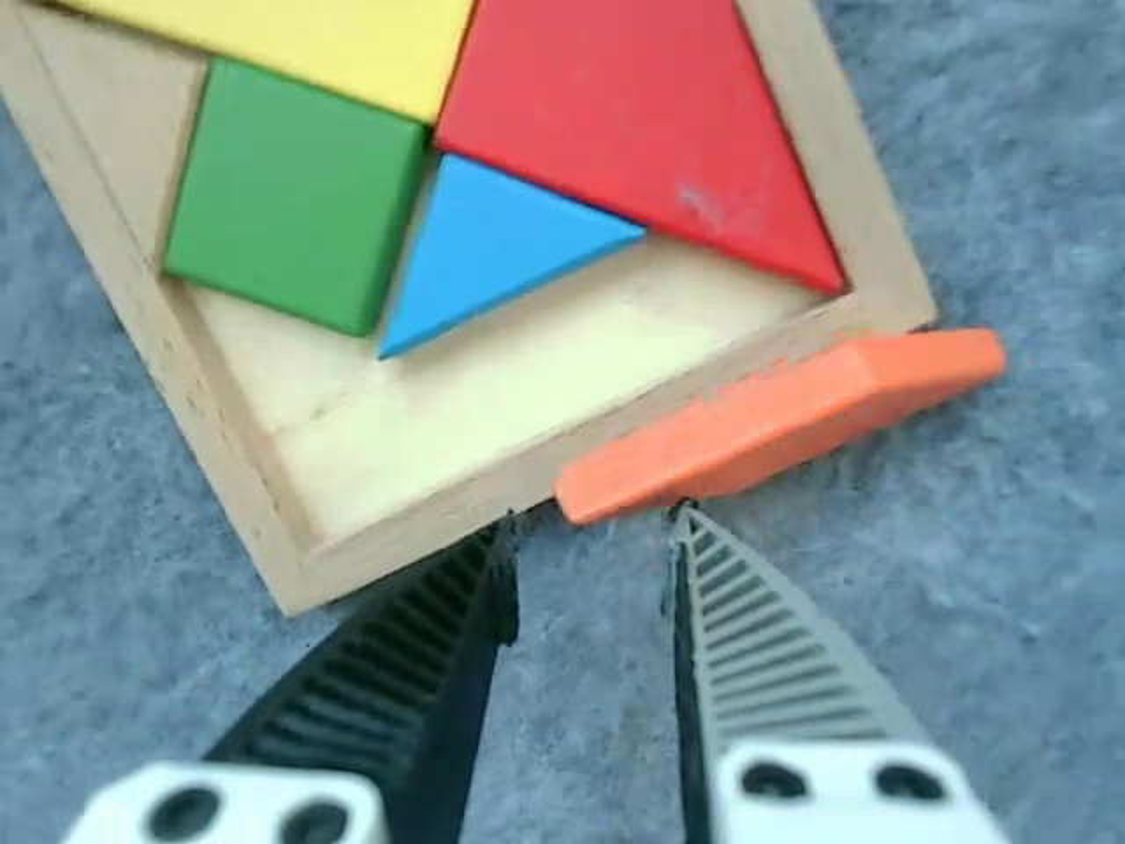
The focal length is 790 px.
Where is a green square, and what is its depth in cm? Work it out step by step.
Position in the image: (290, 196)
Edges: (186, 161), (403, 234)
Apparent span = sqrt((403 - 186)**2 + (234 - 161)**2) = 229 px
Actual span ~ 3.7 cm
Distance = focal length * actual span / apparent span = 790 * 3.7 / 229 = 12.8 cm
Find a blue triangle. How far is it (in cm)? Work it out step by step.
Position in the image: (484, 247)
Edges: (446, 155), (513, 296)
Apparent span = sqrt((513 - 446)**2 + (296 - 155)**2) = 156 px
Actual span ~ 2.4 cm
Distance = focal length * actual span / apparent span = 790 * 2.4 / 156 = 12.2 cm
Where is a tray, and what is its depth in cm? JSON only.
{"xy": [220, 461], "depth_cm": 14.0}
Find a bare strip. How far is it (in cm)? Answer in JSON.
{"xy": [477, 396], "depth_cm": 13.9}
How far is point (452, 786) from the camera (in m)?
0.096
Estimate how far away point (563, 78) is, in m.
0.121
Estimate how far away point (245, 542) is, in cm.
14.2
